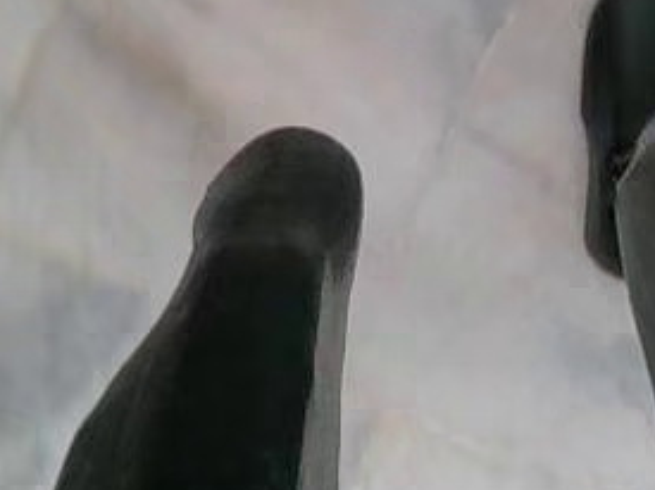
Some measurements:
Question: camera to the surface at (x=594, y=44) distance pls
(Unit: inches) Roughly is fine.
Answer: Around 22 inches.

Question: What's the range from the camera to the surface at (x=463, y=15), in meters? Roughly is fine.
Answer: Around 0.58 meters.

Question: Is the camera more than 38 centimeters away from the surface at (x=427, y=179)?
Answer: Yes.

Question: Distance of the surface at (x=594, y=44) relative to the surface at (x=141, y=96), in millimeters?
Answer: Around 285 millimeters.

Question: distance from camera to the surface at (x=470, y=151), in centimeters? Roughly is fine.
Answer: Around 60 centimeters.

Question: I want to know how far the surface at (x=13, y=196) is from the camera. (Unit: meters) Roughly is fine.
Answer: Around 0.65 meters.

